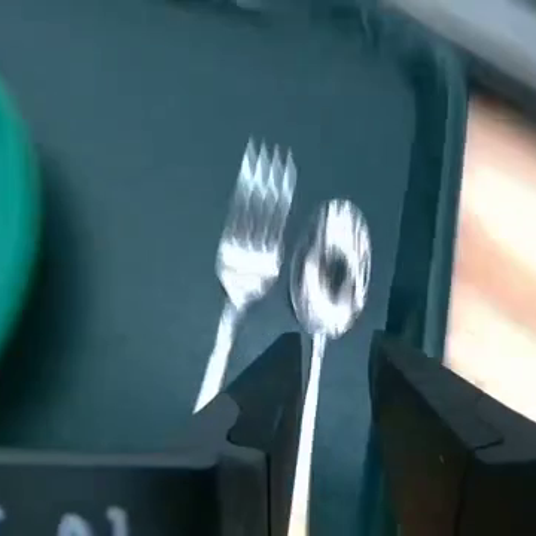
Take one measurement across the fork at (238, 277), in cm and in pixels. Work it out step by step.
Actual size: about 2.6 cm
Edges: (216, 273), (271, 284)
Size in pixels = sqrt((271 - 216)^2 + (284 - 273)^2) = 56 px
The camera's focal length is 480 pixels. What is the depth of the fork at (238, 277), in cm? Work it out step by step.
Distance from the camera = focal length * actual size / size in pixels = 480 * 2.6 / 56 = 22.3 cm
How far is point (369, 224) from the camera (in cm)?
24.3
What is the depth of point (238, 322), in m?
0.215
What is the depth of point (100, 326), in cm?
20.9
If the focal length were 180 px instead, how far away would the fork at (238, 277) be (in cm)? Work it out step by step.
Distance from the camera = focal length * actual size / size in pixels = 180 * 2.6 / 56 = 8.4 cm
